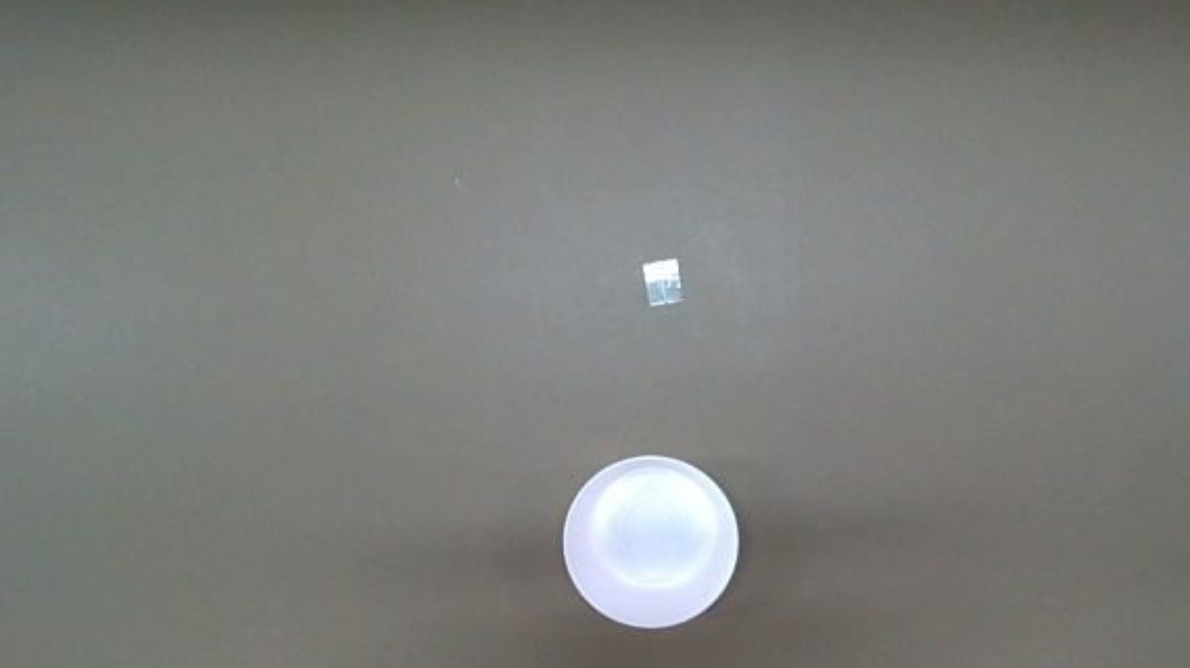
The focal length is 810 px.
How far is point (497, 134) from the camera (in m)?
0.566
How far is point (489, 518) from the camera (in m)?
0.594
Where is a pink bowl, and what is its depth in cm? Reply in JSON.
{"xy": [652, 543], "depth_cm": 59.3}
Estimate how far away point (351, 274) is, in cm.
57.6
